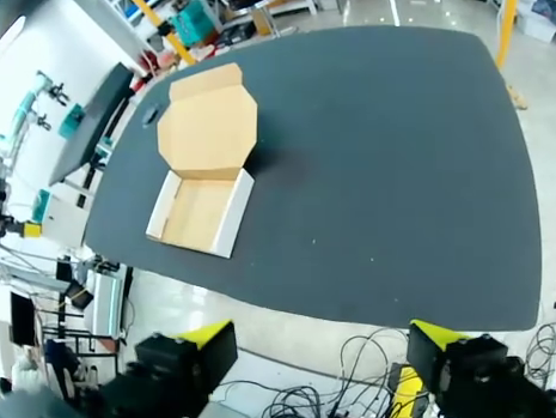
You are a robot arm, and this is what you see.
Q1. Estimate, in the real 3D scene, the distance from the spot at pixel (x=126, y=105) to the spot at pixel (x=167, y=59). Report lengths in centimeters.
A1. 102.2 centimeters.

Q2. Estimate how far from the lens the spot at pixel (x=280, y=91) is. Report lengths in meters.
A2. 0.514 meters.

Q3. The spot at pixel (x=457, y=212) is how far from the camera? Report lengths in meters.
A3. 0.282 meters.

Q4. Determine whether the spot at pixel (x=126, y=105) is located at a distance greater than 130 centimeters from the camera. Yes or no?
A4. Yes.

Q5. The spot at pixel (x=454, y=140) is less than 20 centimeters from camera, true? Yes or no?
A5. No.

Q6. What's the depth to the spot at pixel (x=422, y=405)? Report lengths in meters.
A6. 0.658 meters.

